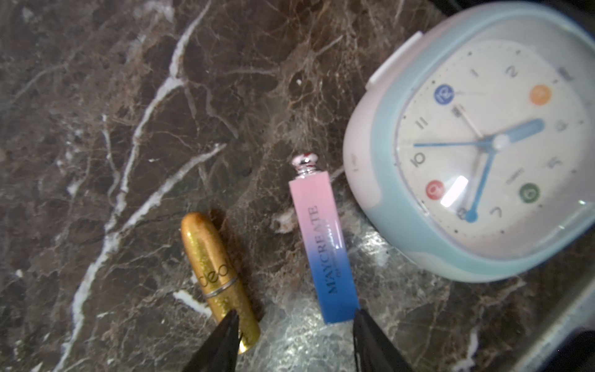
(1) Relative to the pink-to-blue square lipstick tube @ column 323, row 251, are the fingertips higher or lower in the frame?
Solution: lower
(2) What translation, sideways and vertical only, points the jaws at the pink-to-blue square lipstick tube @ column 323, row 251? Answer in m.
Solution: right: 0.013 m, up: 0.016 m
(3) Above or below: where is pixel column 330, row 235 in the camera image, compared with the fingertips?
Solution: above
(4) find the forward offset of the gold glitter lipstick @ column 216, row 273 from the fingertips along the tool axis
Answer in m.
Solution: 0.015 m
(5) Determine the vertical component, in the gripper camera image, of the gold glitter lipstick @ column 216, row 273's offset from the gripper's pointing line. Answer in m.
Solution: up: 0.002 m
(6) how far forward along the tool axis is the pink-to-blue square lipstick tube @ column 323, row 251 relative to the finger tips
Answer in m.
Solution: 0.015 m
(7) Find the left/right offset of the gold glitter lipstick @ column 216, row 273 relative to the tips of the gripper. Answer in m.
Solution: left: 0.042 m
